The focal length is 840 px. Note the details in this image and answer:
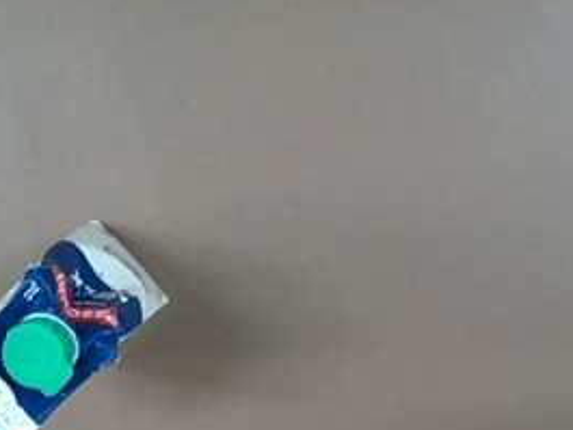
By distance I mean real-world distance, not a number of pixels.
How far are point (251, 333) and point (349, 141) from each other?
0.481 ft

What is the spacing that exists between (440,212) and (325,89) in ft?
0.37

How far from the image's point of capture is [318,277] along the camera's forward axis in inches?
22.51

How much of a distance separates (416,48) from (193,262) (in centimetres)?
20.6

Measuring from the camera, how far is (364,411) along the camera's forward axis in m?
0.58

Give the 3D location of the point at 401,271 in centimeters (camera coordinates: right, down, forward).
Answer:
(7.9, 3.9, 57.2)

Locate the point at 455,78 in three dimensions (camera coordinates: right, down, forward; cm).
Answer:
(11.3, -9.0, 56.6)

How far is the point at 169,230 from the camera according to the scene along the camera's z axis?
56.9 cm

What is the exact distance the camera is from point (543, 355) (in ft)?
1.89

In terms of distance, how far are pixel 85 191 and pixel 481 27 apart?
0.28 metres

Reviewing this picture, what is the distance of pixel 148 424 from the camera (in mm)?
576

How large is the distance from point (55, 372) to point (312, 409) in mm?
242

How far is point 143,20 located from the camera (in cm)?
56.2

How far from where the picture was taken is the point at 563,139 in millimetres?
568

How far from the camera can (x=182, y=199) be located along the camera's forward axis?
568mm

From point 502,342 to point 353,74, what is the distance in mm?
210

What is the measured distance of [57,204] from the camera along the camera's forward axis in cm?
56.8

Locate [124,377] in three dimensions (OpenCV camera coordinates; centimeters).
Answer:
(-11.2, 11.3, 57.4)
